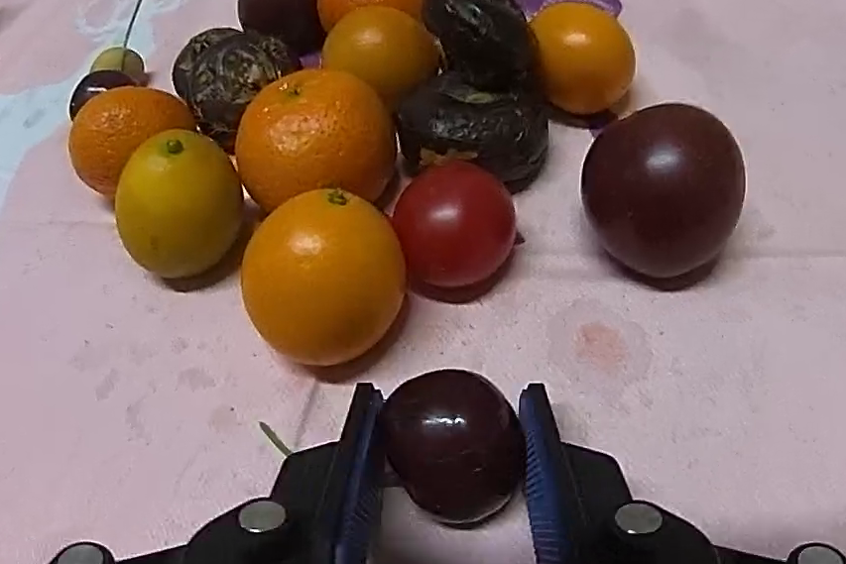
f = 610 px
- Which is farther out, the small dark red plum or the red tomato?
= red tomato
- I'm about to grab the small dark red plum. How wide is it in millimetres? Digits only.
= 25
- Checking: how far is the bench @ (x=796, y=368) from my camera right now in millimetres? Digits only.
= 123
